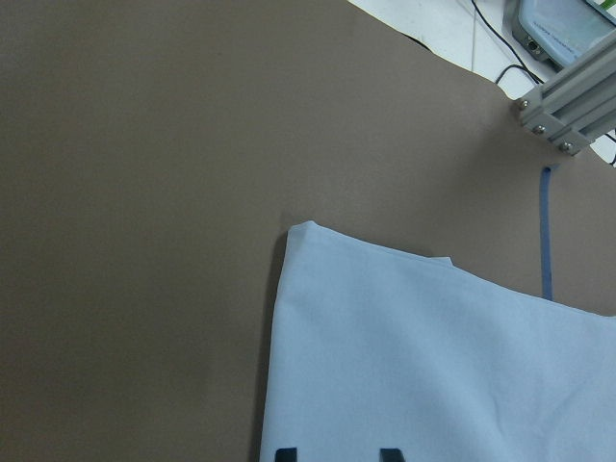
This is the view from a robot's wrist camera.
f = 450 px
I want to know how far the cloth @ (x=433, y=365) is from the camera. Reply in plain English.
Looks like 26.2 cm.

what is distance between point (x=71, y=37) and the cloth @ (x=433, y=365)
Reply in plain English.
My estimate is 27.3 cm.

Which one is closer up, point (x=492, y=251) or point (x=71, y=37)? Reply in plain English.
I'd say point (x=71, y=37).

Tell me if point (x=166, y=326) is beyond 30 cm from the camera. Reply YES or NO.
NO

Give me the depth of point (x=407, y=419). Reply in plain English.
I'd say 24.1 cm.

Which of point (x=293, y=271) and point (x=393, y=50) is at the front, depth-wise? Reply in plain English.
Looks like point (x=293, y=271).

